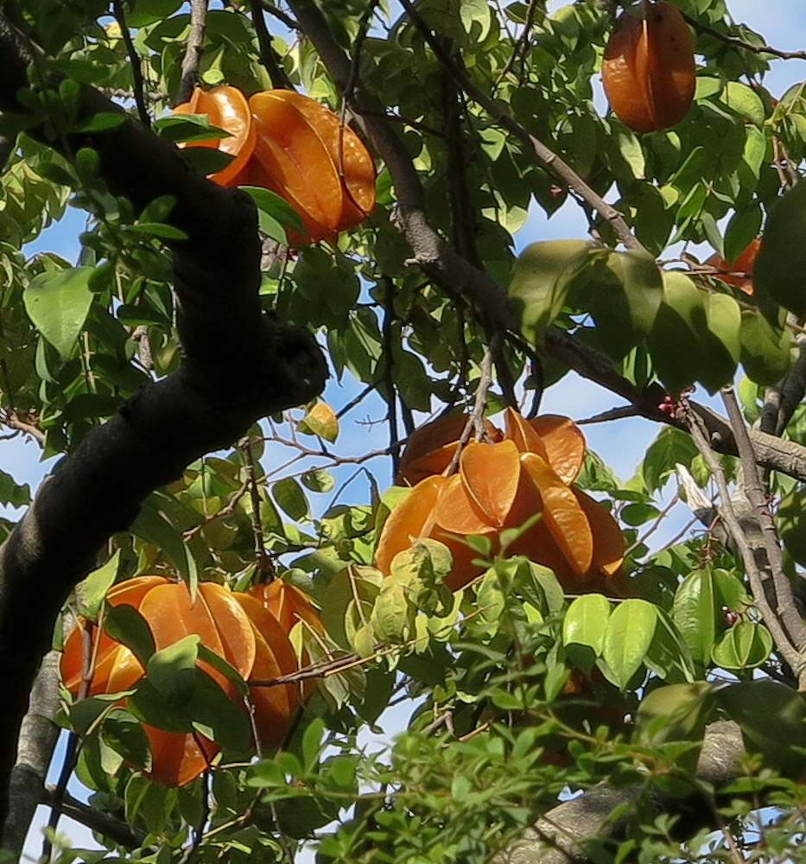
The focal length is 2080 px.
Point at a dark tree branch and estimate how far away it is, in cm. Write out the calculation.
Location: (96, 820)
Opposite edges: (44, 793), (142, 844)
Size in the image = √((142 − 44)² + (844 − 793)²) = 110 px
Real size ≈ 7.3 cm
Distance from the camera = focal length × real size / size in the image = 2080 × 7.3 / 110 = 138.0 cm
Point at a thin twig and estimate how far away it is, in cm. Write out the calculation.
Location: (390, 370)
Opposite edges: (386, 276), (395, 475)
Size in the image = √((395 − 386)² + (475 − 276)²) = 199 px
Real size ≈ 12.4 cm
Distance from the camera = focal length × real size / size in the image = 2080 × 12.4 / 199 = 129.6 cm
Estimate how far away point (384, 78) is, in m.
1.27
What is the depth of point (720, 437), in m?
1.16
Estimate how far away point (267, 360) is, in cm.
81.1
